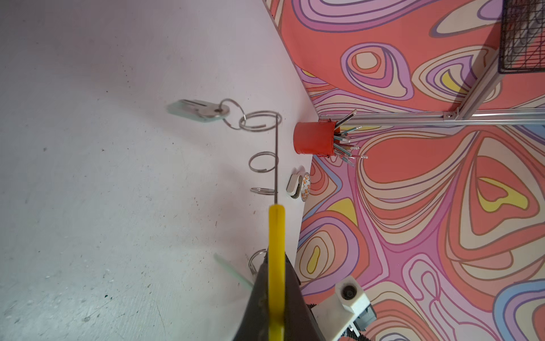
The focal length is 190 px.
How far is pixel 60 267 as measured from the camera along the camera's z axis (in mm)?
163

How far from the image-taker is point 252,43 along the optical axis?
0.366m

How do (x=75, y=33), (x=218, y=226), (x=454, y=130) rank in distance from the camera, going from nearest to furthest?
(x=75, y=33) → (x=218, y=226) → (x=454, y=130)

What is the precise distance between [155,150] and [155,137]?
0.014 m

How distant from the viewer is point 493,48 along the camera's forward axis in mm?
422

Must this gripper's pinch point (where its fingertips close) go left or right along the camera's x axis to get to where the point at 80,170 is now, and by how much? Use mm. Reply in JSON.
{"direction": "left", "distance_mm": 171}

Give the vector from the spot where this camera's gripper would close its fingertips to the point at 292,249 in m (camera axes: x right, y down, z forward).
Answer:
(0.060, 0.202, 0.531)

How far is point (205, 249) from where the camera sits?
30.3cm

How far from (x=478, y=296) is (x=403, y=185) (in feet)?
1.022

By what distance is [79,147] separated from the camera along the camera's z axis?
167mm

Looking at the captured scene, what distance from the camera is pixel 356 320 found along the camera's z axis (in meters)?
0.231

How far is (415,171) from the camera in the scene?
636 millimetres

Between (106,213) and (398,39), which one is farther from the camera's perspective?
(398,39)

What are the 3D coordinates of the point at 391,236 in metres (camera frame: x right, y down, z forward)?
(0.376, 0.209, 0.614)

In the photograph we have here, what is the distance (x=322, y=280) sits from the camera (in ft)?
2.194

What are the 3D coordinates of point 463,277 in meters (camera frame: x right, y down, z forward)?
(0.514, 0.279, 0.517)

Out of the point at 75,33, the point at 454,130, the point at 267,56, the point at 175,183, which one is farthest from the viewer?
the point at 454,130

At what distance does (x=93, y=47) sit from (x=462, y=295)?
0.856 metres

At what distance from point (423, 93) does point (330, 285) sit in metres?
0.648

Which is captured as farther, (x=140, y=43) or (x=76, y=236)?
(x=140, y=43)

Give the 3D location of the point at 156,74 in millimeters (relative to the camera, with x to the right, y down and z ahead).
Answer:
(-135, -99, 218)

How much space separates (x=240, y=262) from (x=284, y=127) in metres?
0.321

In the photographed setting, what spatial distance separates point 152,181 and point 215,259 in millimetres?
170

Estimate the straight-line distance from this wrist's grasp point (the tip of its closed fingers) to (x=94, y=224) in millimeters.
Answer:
191

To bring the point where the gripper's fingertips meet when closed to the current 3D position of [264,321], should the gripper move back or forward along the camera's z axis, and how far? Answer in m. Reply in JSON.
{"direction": "back", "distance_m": 0.031}

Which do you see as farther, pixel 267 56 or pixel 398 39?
pixel 398 39

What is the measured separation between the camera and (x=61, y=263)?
0.164 meters
